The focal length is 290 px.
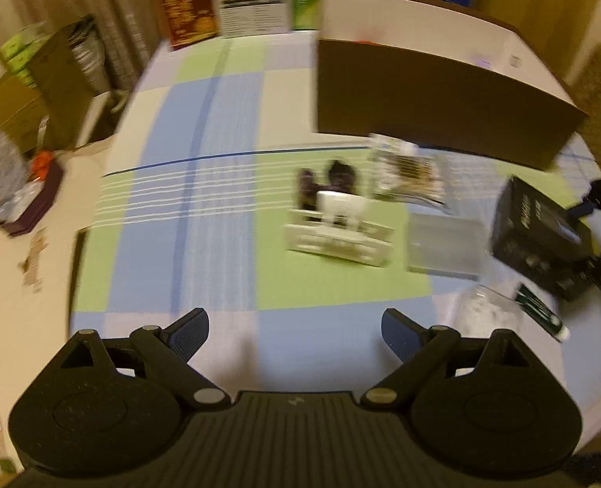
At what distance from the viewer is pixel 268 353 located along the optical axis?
0.723 feet

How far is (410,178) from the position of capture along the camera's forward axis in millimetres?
267

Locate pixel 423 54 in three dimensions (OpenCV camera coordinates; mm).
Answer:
(111, -170, 208)

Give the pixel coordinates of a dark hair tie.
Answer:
(329, 178)

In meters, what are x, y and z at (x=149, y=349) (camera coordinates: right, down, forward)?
(-0.047, 0.033, 0.078)

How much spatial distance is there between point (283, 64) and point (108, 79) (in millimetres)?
1348

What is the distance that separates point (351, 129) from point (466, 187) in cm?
14.7

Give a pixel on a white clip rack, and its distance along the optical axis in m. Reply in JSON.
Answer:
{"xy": [341, 238], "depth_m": 0.213}

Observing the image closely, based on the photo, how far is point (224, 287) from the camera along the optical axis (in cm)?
24.5

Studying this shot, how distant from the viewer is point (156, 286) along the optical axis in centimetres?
24.5

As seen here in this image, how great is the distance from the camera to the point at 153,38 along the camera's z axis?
1.09 meters

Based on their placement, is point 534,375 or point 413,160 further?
point 413,160

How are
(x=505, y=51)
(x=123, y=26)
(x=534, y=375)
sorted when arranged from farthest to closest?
(x=123, y=26), (x=505, y=51), (x=534, y=375)

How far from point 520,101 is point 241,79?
0.37m

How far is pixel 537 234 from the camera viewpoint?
0.670 ft

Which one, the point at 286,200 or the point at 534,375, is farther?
the point at 286,200

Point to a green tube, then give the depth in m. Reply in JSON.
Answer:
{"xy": [538, 308], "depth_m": 0.211}

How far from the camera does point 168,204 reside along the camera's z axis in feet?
0.93

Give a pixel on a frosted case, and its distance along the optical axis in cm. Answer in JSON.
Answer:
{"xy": [443, 242], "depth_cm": 23.7}

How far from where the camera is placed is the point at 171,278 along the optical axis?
24.9 cm
